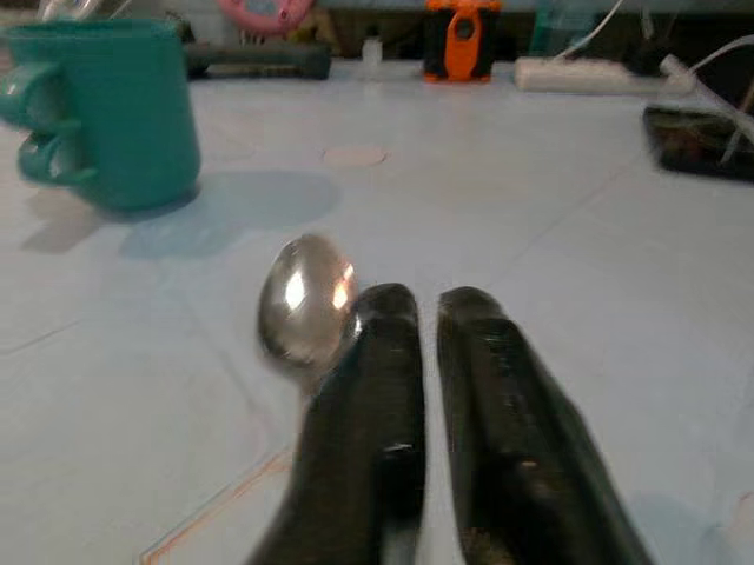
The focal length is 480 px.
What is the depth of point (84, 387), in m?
0.170
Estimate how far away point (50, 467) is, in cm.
14.4
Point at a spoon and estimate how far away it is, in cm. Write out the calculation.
Pixel: (308, 326)
Edges: (270, 355), (347, 259)
Size in pixels = sqrt((347 - 270)^2 + (355 - 259)^2) = 123 px
True size: about 5.1 cm
Depth = focal length * true size / size in pixels = 480 * 5.1 / 123 = 19.9 cm
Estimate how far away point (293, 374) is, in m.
0.175
